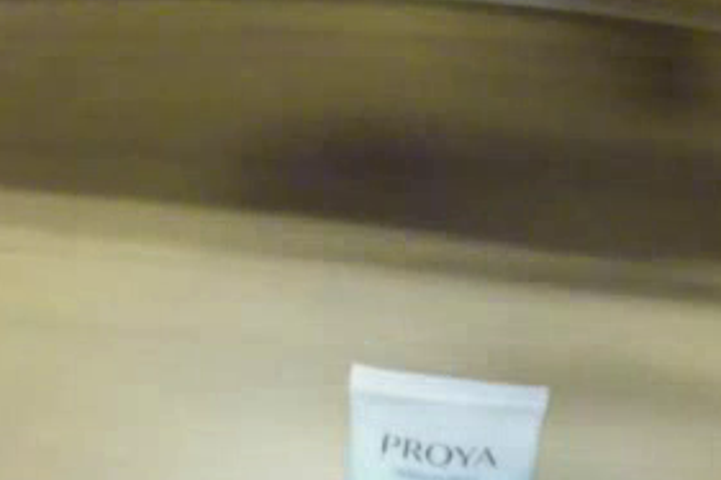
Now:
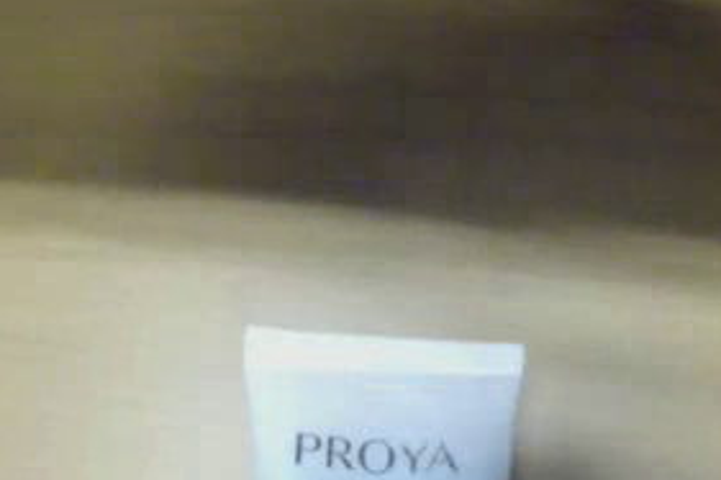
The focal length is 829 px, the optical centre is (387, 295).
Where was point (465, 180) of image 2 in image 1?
[516, 209]
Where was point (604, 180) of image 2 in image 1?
[636, 211]
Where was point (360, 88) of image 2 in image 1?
[426, 130]
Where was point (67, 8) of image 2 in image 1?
[166, 54]
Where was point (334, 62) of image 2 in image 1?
[403, 108]
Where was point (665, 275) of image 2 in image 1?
[690, 292]
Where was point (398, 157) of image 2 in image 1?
[458, 189]
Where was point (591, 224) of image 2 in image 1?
[625, 248]
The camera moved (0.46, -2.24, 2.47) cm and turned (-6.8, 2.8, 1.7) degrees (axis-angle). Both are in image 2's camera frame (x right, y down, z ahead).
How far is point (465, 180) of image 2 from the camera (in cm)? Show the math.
Same point in image 1: (516, 209)
Lens distortion: too large to triangulate
Depth by eye: about 19.0 cm
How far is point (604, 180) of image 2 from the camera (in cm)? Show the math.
Same point in image 1: (636, 211)
Lens distortion: too large to triangulate
Depth by eye: about 18.9 cm
